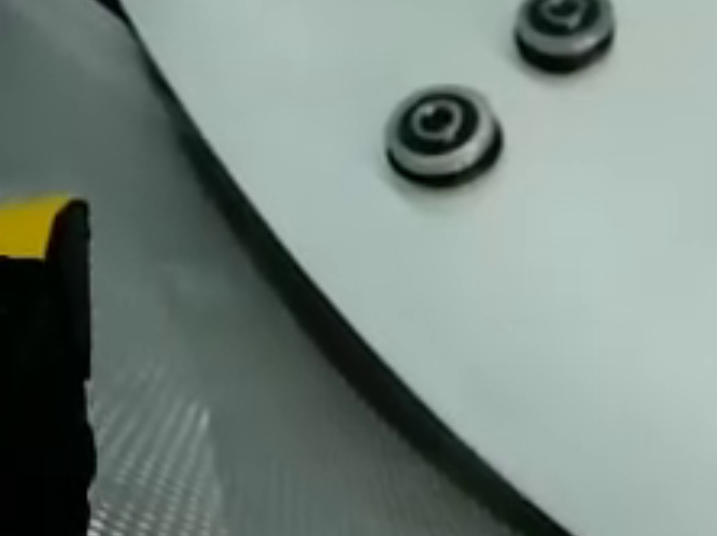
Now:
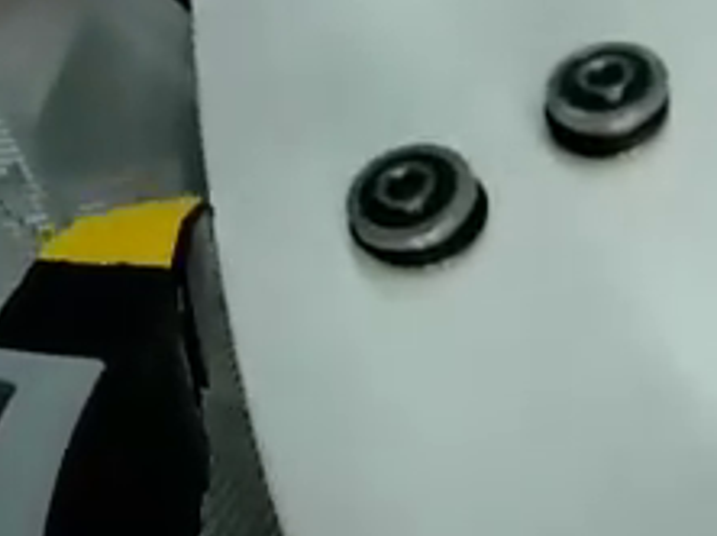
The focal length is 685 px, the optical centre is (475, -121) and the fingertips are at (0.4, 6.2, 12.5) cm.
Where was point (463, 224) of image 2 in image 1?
[489, 146]
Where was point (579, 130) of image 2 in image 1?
[550, 53]
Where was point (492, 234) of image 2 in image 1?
[510, 150]
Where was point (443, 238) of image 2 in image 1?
[475, 160]
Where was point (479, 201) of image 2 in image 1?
[495, 125]
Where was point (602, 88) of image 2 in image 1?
[563, 19]
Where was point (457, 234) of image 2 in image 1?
[485, 155]
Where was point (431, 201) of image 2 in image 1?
[461, 131]
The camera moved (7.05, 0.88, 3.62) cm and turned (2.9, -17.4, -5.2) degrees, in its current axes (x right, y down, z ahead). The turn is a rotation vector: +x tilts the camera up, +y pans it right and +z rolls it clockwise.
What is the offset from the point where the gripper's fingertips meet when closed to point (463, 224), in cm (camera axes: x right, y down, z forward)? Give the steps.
Match in image 1: (489, 146)
Lens distortion: noticeable, but triangulation still works here
With the camera's turn undone = (489, 146) rotated by (-2.9, 17.4, 5.2) degrees = (679, 211)
Shift in x = 679 - 463 = 216 px
Pixels from centre = 679 - 475 = 204 px
Depth = (focal length × move right - pixels from centre × move ahead) / shift = (685 × 7.05 - 204 × 3.62) / 216 = (4829.25 - 738.48) / 216 = 4090.77 / 216 = 18.9 cm
Right of the camera ≈ -0.4 cm
Down from the camera ≈ 10.5 cm
Offset = (right, down, depth) - fingertips = (-0.4, 10.5, 18.9) - (0.4, 6.2, 12.5) = (-0.8, 4.3, 6.4) cm
Would closing now pinch that exact spot? no
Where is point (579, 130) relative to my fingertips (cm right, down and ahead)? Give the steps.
Match in image 1: (550, 53)
Lens distortion: noticeable, but triangulation still works here
With the camera's turn undone = (550, 53) rotated by (-2.9, 17.4, 5.2) degrees = (757, 123)
Shift in x = 757 - 579 = 178 px
Pixels from centre = 757 - 475 = 282 px
Depth = (focal length × move right - pixels from centre × move ahead) / shift = (685 × 7.05 - 282 × 3.62) / 178 = (4829.25 - 1020.84) / 178 = 3808.41 / 178 = 21.4 cm
Right of the camera ≈ 3.4 cm
Down from the camera ≈ 8.3 cm
Offset = (right, down, depth) - fingertips = (3.4, 8.3, 21.4) - (0.4, 6.2, 12.5) = (3.0, 2.1, 8.9) cm
Would closing now pinch that exact spot? no
